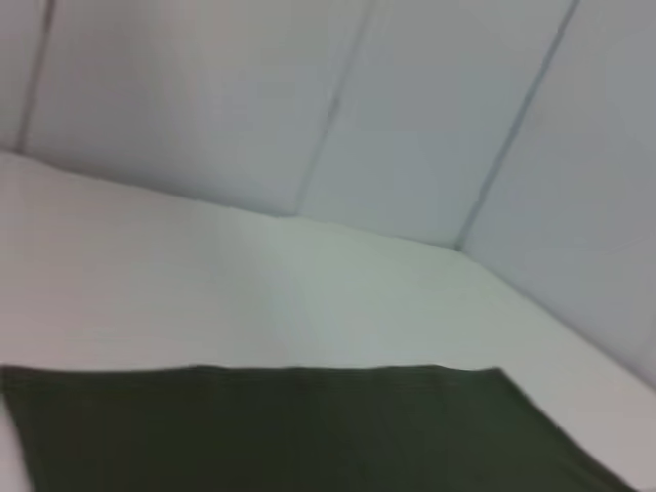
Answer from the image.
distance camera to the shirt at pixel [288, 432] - 0.47 m
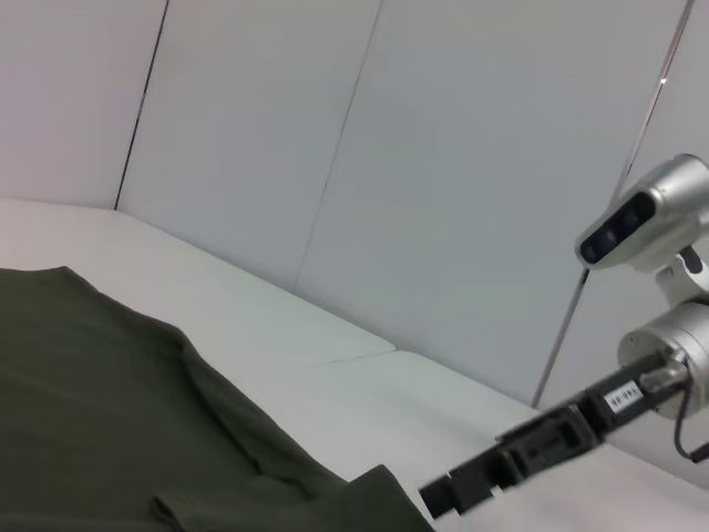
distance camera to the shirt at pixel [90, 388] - 0.50 m
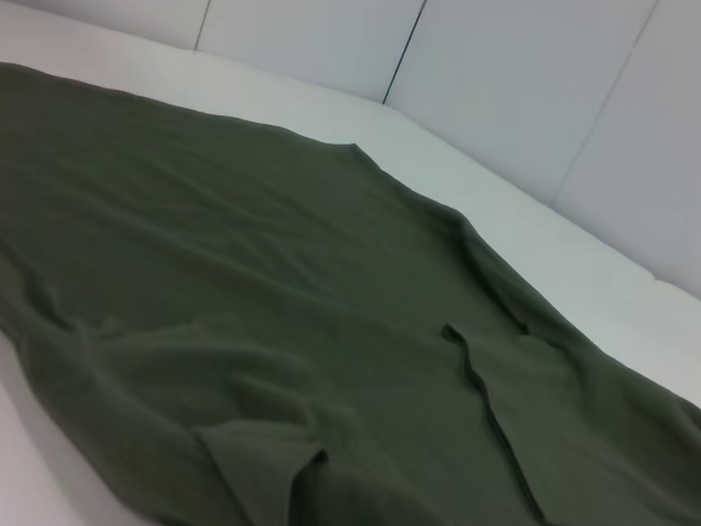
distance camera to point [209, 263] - 0.46 m
